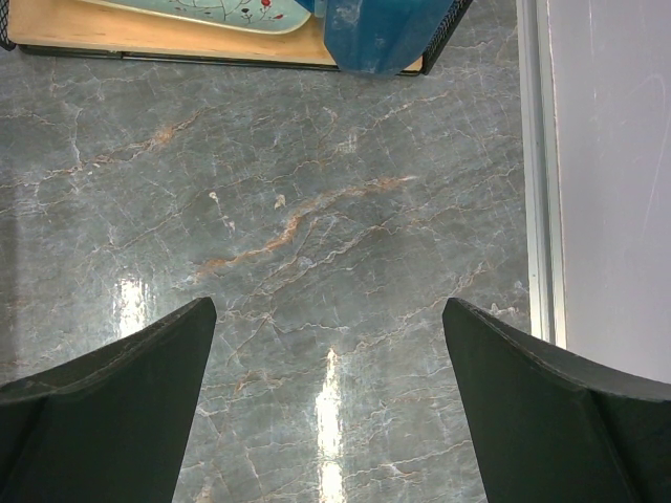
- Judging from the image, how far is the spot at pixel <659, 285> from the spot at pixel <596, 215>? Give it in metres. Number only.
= 0.071
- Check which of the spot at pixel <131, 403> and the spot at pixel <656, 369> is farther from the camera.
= spot at pixel <656, 369>
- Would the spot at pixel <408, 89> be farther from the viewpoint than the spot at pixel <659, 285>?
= Yes
